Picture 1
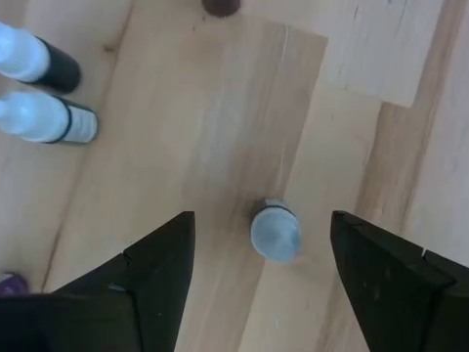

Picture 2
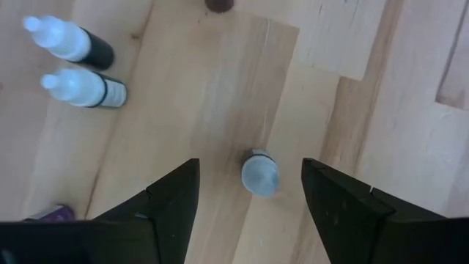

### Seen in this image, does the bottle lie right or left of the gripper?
left

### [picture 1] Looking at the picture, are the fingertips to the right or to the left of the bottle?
right

